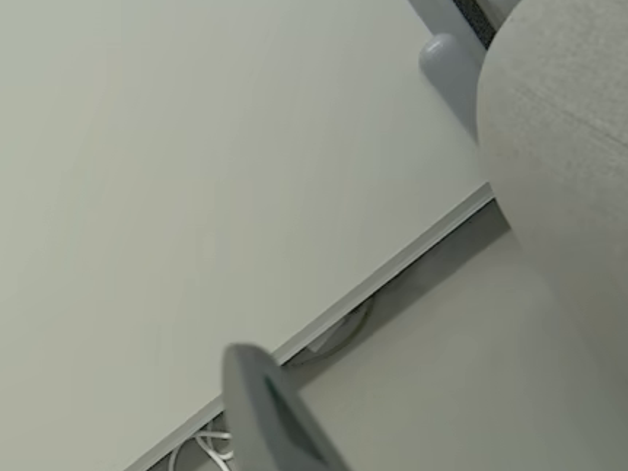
Input: Which lies at the greater depth: the spot at column 536, row 139 or the spot at column 445, row 290?
[A] the spot at column 536, row 139
[B] the spot at column 445, row 290
Output: [B]
Input: Work out how far the spot at column 166, row 95 is from the camera's viewpoint.
[A] 27 in
[B] 15 in
Output: [A]
Input: How far does the spot at column 487, row 129 lie from the point of view of this shot?
[A] 19 in
[B] 11 in
Output: [A]
